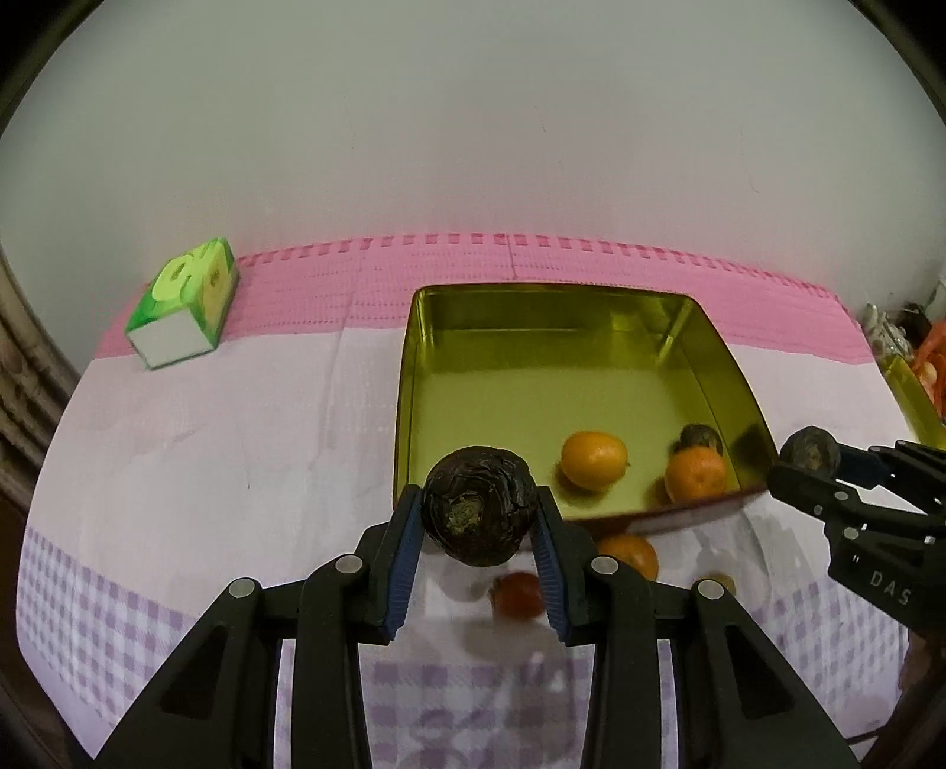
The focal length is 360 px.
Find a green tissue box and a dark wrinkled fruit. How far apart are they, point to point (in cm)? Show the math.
Green tissue box: at (178, 319), depth: about 24.7 cm
Dark wrinkled fruit: at (480, 495), depth: about 10.4 cm
Difference in the image plane: about 29.1 cm
Depth difference = 24.7 - 10.4 = 14.3 cm
Distance = sqrt(difference in the image plane^2 + depth difference^2) = sqrt(29.1^2 + 14.3^2) = 32.4 cm
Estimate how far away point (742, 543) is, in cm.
18.3
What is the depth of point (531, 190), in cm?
34.7
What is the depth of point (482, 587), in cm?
17.8
